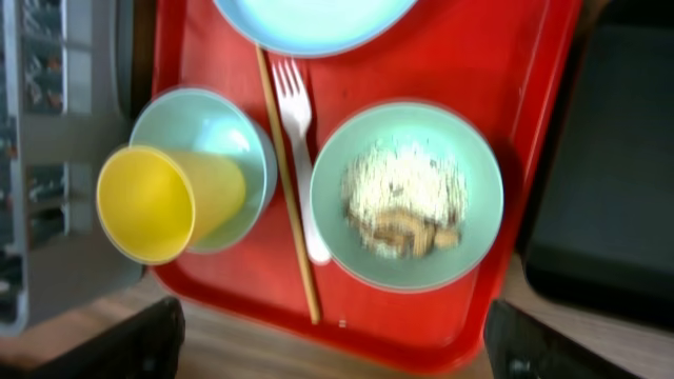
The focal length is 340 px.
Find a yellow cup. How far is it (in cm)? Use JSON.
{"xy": [170, 193], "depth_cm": 25.1}
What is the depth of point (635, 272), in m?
0.23
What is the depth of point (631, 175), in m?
0.22
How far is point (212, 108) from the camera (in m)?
0.26
